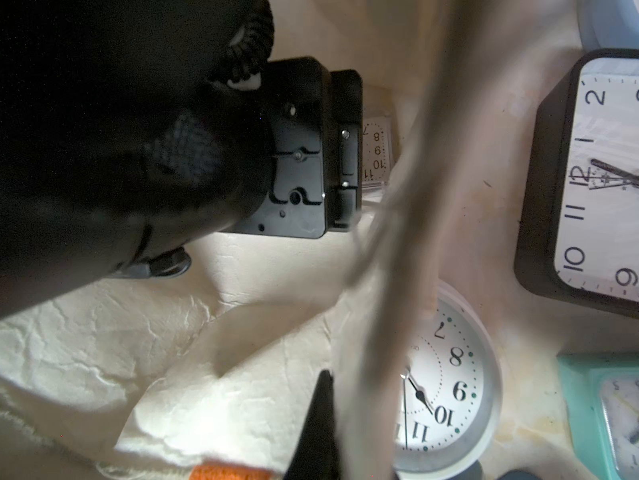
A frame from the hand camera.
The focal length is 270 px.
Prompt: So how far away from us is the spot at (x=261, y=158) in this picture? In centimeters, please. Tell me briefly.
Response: Looks like 10.7cm.

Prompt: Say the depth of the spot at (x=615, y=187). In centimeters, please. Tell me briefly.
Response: 15.5cm from the camera.

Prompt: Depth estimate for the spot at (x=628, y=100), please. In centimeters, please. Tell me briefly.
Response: Somewhere near 15.8cm.

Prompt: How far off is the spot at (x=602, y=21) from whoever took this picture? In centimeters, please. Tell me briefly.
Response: The depth is 17.9cm.

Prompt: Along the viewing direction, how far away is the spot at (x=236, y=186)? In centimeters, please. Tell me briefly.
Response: I'd say 9.7cm.

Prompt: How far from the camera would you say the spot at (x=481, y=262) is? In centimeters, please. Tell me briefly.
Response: Roughly 19.5cm from the viewpoint.

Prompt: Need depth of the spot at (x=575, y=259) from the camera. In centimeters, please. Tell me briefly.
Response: The depth is 15.6cm.

